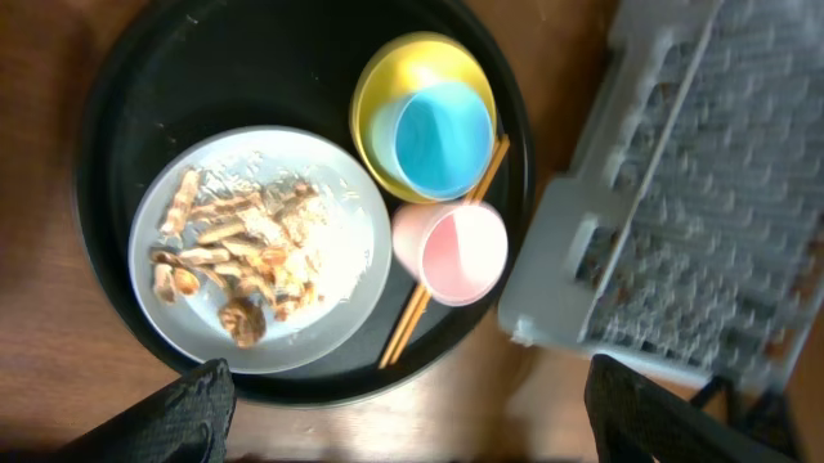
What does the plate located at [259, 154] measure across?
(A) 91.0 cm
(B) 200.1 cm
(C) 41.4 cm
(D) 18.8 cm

(D) 18.8 cm

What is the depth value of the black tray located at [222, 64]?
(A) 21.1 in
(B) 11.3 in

(B) 11.3 in

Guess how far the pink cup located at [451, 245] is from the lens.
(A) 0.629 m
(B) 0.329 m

(B) 0.329 m

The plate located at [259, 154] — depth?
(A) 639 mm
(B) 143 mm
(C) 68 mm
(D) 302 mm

(D) 302 mm

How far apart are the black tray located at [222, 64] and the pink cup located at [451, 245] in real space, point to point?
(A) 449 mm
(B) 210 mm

(B) 210 mm

